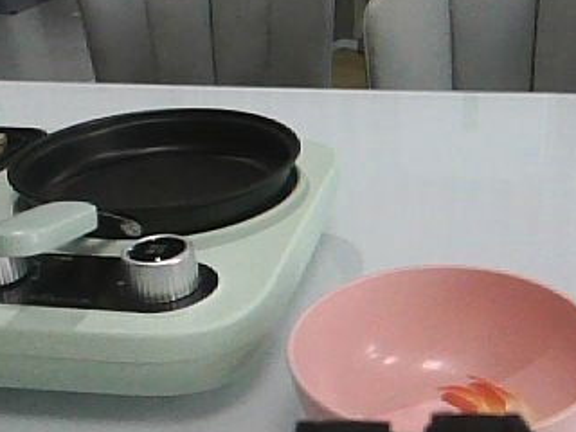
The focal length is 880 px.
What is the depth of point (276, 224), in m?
0.471
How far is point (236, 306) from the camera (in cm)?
39.3
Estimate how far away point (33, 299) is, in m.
0.400
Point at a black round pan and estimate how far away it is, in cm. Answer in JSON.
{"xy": [175, 171], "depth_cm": 55.4}
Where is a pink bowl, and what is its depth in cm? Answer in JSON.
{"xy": [377, 348], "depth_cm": 41.4}
